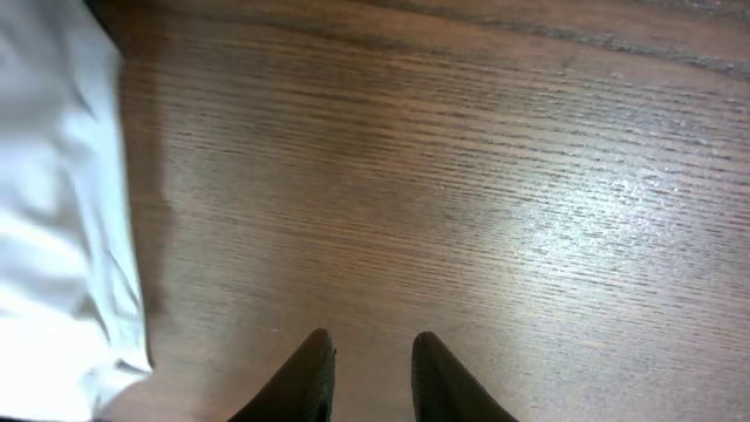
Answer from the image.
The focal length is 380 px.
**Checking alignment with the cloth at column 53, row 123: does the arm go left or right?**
left

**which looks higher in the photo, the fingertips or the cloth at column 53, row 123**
the cloth at column 53, row 123

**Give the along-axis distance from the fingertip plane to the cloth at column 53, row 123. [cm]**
4.9

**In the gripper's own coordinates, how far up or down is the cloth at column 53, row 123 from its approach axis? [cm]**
up 4.6

